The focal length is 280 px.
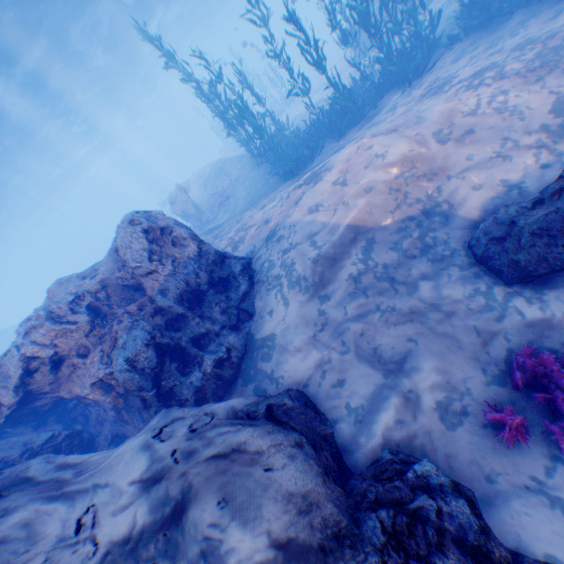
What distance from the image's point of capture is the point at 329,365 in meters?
4.70

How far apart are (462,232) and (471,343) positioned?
2054 millimetres

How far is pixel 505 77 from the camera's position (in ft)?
20.4

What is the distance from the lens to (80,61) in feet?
67.3

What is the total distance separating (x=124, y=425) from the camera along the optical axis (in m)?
6.74

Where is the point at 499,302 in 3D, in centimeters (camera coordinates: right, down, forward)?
(335, 32, 435)

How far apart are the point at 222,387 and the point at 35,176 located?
38.1 meters

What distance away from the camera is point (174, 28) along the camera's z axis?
29984mm

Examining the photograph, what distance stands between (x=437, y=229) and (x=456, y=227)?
0.32 metres

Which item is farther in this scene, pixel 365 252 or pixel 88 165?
pixel 88 165

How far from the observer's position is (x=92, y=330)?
5.84 metres

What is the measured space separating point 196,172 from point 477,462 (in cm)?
2976

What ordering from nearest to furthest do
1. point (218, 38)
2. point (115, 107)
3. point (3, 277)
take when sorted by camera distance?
point (115, 107), point (218, 38), point (3, 277)

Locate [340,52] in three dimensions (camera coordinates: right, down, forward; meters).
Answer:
(6.07, -23.79, 29.22)

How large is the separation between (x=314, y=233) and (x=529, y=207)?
11.9ft

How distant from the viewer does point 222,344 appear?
5.52 m

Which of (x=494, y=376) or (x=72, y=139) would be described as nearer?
(x=494, y=376)

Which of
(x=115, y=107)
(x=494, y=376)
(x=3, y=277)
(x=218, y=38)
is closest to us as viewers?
(x=494, y=376)

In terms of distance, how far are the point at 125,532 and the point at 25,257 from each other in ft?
260

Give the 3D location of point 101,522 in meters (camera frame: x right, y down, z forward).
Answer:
(-1.77, 2.36, 2.78)

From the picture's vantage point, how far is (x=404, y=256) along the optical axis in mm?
5203

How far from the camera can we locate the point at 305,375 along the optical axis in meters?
4.79

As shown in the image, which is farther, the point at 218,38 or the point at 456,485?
the point at 218,38
